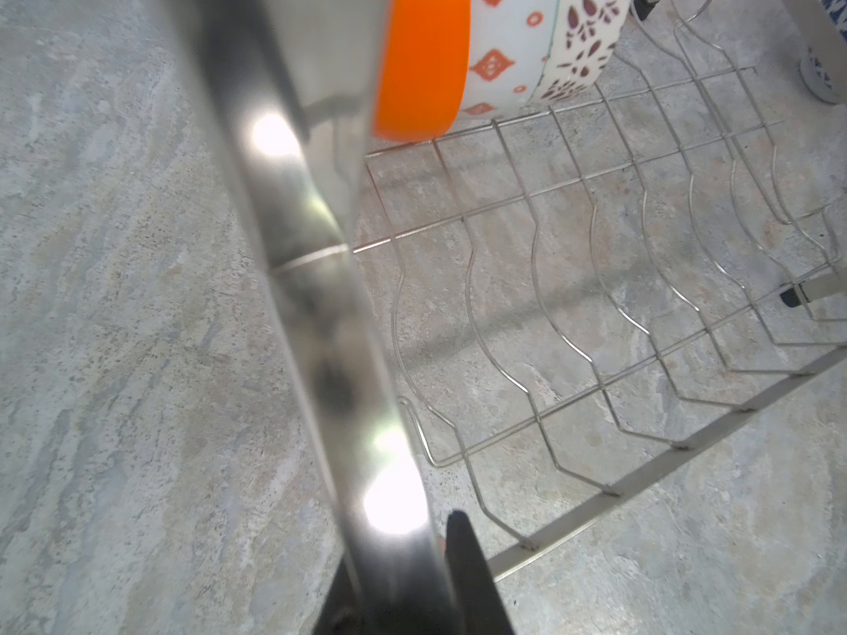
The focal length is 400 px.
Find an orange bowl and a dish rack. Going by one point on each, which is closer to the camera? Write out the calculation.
Orange bowl: pixel (428, 35), depth ≈ 10.9 cm
Dish rack: pixel (615, 285), depth ≈ 24.6 cm
Depths: 10.9 < 24.6
Answer: orange bowl
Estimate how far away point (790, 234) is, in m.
0.291
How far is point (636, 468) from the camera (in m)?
0.219
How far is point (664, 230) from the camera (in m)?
0.265
